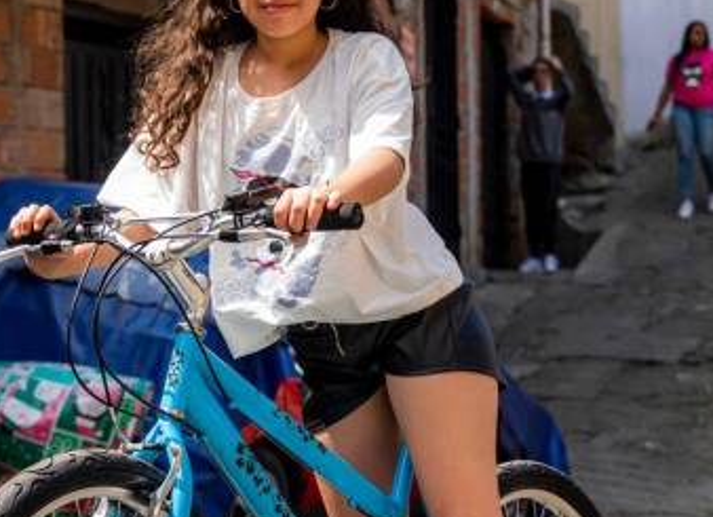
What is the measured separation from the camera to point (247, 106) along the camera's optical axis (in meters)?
3.58

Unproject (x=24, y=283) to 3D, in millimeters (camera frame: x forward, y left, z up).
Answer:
(6748, 1171, -88)

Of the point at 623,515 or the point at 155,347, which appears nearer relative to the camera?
the point at 155,347

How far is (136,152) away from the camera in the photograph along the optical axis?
3642 mm

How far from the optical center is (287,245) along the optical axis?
348cm

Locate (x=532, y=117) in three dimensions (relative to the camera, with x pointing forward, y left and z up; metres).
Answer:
(16.71, -1.51, 1.21)

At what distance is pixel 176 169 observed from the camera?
142 inches

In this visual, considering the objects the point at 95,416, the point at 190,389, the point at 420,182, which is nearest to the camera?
the point at 190,389

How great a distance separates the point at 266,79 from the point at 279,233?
1.79 ft

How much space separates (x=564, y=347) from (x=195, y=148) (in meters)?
10.2

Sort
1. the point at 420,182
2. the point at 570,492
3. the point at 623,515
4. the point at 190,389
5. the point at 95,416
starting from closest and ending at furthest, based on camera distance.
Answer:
the point at 190,389, the point at 570,492, the point at 95,416, the point at 623,515, the point at 420,182

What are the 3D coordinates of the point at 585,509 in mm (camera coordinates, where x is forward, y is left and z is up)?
(4086, -486, -533)

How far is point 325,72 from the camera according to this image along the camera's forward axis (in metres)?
3.55

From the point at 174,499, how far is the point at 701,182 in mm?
16708

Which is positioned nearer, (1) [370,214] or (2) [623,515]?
(1) [370,214]

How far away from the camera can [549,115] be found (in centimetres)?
1672

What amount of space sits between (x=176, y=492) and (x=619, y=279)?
1262 cm

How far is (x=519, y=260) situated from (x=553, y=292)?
3356 millimetres

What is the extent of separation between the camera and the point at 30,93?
11.2m

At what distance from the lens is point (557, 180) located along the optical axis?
1718 centimetres

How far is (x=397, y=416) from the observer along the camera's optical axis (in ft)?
11.8

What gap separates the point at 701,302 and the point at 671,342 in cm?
108
